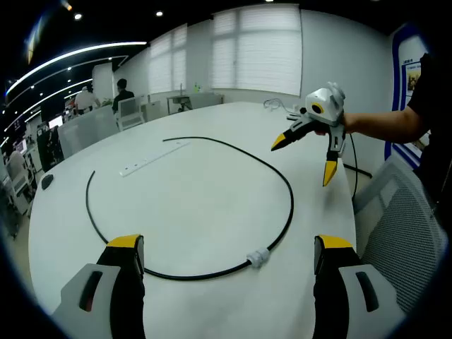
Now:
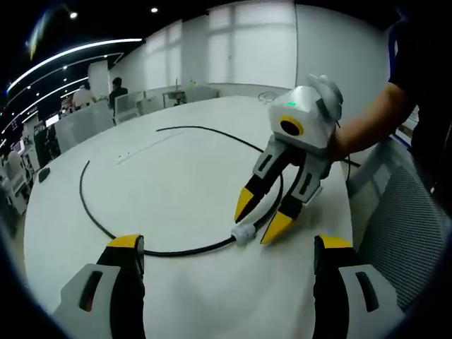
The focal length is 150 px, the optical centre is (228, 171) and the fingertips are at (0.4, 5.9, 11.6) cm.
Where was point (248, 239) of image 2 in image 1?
[262, 263]
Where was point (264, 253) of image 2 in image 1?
[276, 274]
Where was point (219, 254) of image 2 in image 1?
[232, 279]
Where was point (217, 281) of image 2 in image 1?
[232, 303]
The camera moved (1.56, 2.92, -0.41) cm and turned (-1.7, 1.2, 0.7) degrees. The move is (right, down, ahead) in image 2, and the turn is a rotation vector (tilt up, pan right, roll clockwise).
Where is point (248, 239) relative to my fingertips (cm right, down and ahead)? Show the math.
In image 1: (262, 263)
Lens distortion: too large to triangulate
Estimated depth ~ 18.4 cm
Right of the camera ~ 2.6 cm
Down from the camera ~ 9.1 cm
Offset = (right, down, depth) - fingertips = (2.6, 9.1, 18.4) - (0.4, 5.9, 11.6) = (2.2, 3.2, 6.8) cm
Between the fingers? no
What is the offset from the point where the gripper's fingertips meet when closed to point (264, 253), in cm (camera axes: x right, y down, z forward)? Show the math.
In image 1: (276, 274)
Lens distortion: too large to triangulate
Estimated depth ~ 16.8 cm
Right of the camera ~ 4.6 cm
Down from the camera ~ 10.5 cm
Offset = (right, down, depth) - fingertips = (4.6, 10.5, 16.8) - (0.4, 5.9, 11.6) = (4.2, 4.6, 5.2) cm
Between the fingers? no
